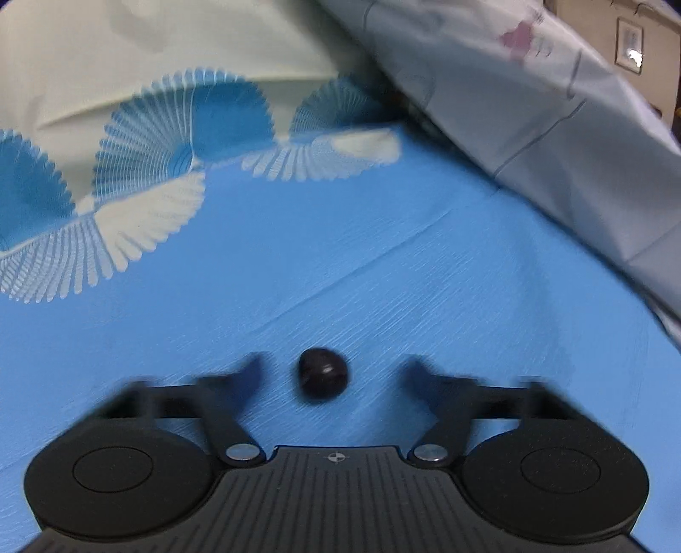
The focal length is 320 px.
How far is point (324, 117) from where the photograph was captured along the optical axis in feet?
1.47

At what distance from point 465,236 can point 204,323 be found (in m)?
0.20

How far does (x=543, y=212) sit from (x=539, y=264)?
12.5 cm

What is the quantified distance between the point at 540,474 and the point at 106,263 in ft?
0.89

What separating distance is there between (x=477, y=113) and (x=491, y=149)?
4.9cm

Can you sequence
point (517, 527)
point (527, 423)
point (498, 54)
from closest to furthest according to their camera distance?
point (517, 527), point (527, 423), point (498, 54)

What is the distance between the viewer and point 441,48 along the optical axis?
308 millimetres

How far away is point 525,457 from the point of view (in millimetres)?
50

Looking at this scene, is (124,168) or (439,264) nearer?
(439,264)

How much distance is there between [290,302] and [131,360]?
95 mm

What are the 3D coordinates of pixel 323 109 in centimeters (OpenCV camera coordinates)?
(-2.2, -27.3, 44.2)

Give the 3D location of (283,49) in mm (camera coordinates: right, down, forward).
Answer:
(-77, -334, 358)

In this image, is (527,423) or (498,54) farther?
(498,54)

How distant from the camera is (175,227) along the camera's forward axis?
0.24 meters

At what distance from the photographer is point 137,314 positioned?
0.16m

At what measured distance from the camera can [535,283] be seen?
195mm

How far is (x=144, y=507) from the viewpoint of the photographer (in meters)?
0.04

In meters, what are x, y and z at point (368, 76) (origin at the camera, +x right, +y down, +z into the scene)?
(0.052, -0.355, 0.457)

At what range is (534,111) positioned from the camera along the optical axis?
0.26m

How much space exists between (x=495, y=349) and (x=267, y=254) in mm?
153

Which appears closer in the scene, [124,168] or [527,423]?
[527,423]

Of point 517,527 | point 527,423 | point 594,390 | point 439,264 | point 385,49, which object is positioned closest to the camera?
point 517,527

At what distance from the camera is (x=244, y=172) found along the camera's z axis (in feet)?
1.07
